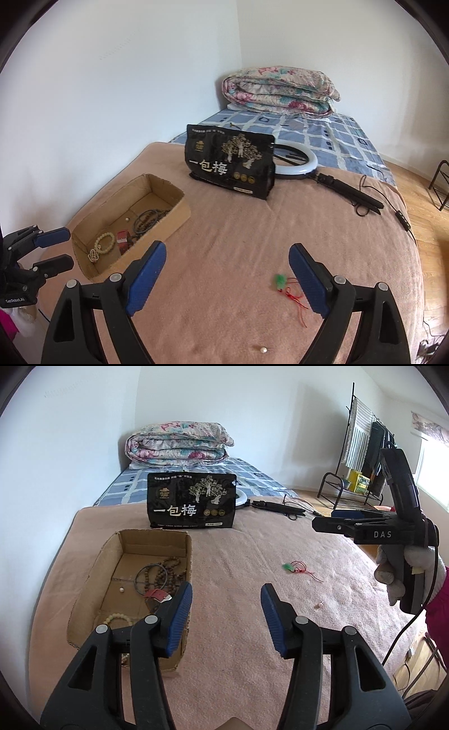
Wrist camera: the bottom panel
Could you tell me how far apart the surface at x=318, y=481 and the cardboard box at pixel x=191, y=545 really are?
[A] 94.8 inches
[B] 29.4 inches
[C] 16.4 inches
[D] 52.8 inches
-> [A] 94.8 inches
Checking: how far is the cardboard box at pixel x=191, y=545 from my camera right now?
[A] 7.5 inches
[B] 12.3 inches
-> [B] 12.3 inches
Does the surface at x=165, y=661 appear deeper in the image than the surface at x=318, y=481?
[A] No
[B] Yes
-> [A] No
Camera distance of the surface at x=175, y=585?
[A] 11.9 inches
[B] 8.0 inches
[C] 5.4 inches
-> [A] 11.9 inches
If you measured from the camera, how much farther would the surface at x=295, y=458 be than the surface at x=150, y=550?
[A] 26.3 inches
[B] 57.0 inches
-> [B] 57.0 inches
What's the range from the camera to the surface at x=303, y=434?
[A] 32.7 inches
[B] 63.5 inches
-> [B] 63.5 inches
